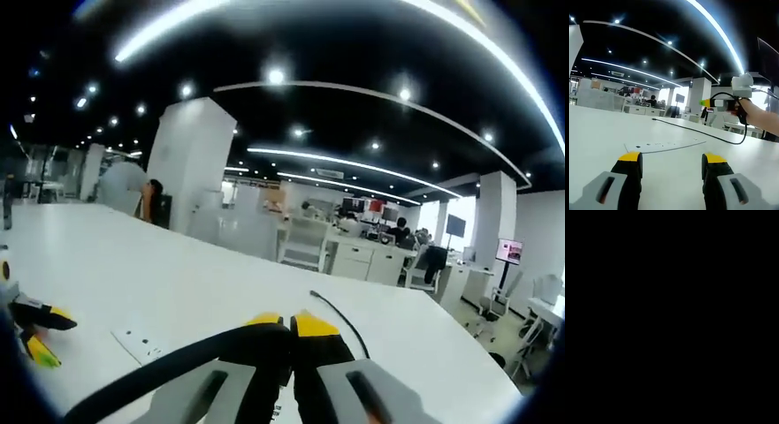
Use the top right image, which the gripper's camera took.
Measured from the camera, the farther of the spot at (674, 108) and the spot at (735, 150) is the spot at (674, 108).
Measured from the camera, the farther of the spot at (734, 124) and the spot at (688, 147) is the spot at (734, 124).
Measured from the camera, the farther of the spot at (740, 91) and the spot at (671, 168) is the spot at (740, 91).
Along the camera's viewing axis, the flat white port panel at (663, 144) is 25.3 centimetres out.
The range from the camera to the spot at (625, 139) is 22.4 centimetres.
